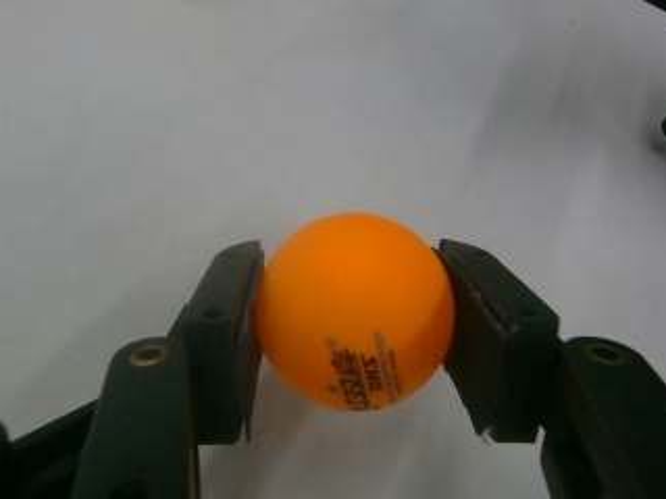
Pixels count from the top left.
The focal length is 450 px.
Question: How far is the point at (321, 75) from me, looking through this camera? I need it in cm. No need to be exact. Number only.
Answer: 20

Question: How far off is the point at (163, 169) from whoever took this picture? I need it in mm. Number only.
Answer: 152

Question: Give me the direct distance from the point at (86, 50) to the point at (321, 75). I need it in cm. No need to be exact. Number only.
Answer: 10

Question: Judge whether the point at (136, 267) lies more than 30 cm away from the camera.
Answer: no

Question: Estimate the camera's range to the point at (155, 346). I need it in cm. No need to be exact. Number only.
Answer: 7

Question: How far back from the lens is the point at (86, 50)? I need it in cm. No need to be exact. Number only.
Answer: 17

